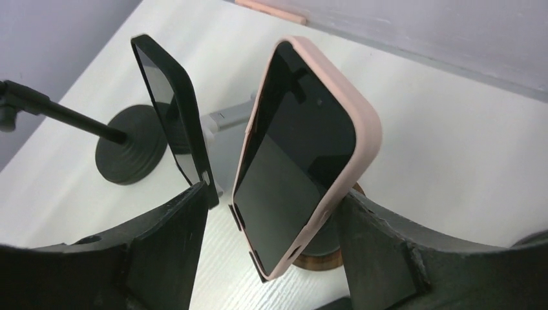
Input: How far does the phone seen at x=311, y=148 sit to either side of the jaws? A rough figure will do. Write numbers in words.
Output: nineteen millimetres right
